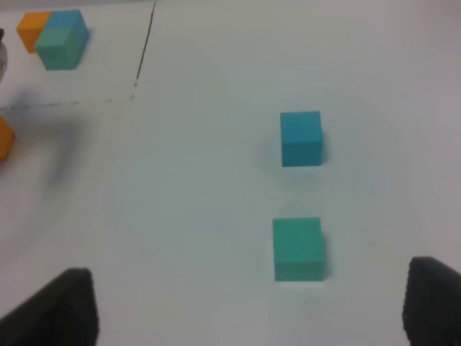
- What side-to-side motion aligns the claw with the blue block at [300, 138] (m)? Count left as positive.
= -0.065
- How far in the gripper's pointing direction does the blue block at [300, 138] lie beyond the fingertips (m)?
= 0.260
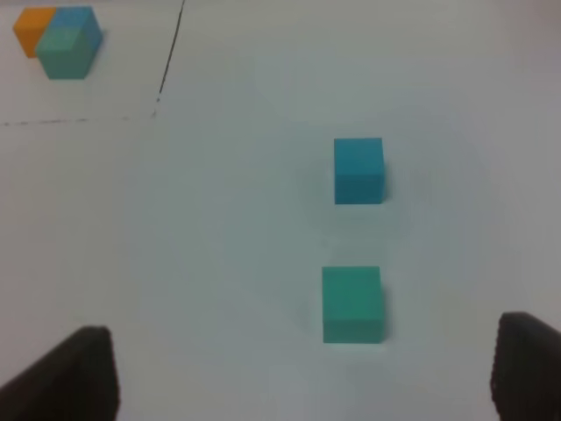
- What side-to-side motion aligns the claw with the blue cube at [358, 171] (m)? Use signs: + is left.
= -0.060
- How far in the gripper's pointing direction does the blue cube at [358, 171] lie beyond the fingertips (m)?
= 0.260
